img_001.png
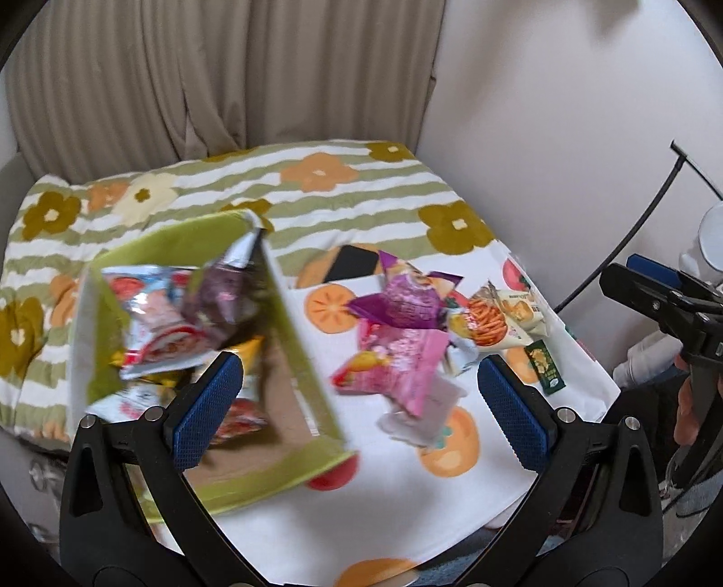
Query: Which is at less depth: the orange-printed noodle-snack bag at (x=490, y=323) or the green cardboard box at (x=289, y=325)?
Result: The green cardboard box
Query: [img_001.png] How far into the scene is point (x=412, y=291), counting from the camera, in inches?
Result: 13.6 inches
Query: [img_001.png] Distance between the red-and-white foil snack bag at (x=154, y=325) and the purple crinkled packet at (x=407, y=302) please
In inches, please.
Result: 11.4 inches
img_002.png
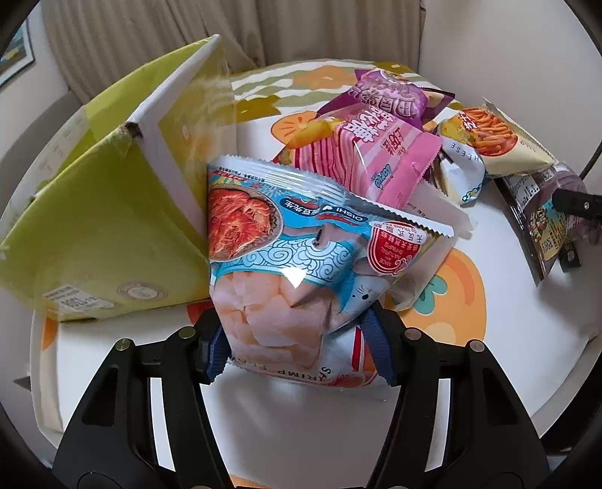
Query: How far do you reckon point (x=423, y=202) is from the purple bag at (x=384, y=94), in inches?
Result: 4.6 inches
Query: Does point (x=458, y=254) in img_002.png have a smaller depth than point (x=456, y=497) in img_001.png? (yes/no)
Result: Yes
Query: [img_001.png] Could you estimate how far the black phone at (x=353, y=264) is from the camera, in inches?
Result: 28.5 inches
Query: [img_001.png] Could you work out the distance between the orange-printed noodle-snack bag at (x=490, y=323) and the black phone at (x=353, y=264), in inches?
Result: 17.7 inches
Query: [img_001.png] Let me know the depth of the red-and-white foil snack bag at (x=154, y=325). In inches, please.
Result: 8.3 inches
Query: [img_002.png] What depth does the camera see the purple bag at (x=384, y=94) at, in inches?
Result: 7.2 inches
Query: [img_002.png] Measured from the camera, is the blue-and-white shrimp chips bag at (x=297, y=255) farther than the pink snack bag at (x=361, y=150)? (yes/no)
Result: No
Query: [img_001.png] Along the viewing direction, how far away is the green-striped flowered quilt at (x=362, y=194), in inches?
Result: 37.0 inches
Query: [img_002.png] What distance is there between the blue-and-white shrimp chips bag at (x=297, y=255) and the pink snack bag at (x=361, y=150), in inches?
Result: 3.3 inches
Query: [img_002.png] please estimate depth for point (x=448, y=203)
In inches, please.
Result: 5.9 inches
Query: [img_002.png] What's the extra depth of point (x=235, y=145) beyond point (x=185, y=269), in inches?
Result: 4.8 inches
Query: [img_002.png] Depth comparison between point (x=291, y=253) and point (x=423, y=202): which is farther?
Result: Point (x=423, y=202)
